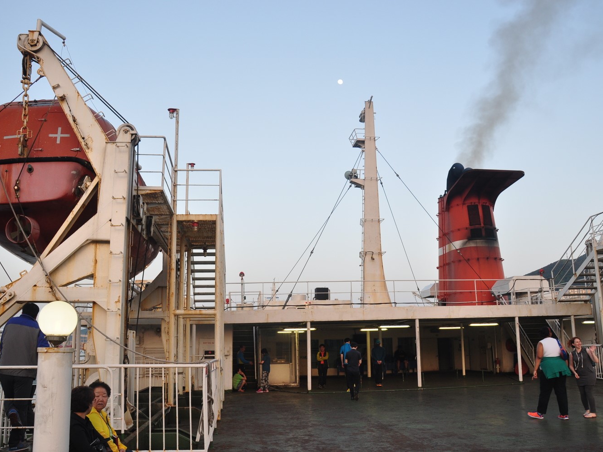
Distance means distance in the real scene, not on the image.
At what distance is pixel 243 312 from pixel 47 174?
8.25 meters

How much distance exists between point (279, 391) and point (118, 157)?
1016cm

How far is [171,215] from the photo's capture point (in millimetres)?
12454

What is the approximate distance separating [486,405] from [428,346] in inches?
465

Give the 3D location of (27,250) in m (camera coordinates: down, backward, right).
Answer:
(0.53, -11.95, -6.04)

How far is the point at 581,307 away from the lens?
1844cm

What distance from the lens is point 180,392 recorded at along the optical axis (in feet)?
49.6

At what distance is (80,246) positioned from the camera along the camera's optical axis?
9459mm

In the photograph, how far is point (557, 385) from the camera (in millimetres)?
9472

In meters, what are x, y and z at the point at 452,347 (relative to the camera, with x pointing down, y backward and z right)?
(5.42, -24.17, 6.71)

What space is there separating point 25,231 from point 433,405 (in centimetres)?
965

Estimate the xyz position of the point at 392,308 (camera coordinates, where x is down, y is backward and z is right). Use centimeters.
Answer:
(268, -1755, 295)

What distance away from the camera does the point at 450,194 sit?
22.1 metres

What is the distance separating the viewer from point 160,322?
1702cm

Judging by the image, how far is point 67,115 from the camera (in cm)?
1012

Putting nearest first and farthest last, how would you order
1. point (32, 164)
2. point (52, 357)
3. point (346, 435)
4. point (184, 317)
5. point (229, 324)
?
point (52, 357) < point (346, 435) < point (32, 164) < point (184, 317) < point (229, 324)

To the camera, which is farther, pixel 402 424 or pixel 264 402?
pixel 264 402

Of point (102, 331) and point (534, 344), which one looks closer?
point (102, 331)

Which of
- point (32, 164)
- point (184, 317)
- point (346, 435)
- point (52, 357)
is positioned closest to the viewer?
point (52, 357)

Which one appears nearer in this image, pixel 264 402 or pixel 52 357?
pixel 52 357

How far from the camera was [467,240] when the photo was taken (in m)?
21.3

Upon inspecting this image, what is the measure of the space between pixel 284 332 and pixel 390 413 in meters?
9.23

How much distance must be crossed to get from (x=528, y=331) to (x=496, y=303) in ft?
8.04
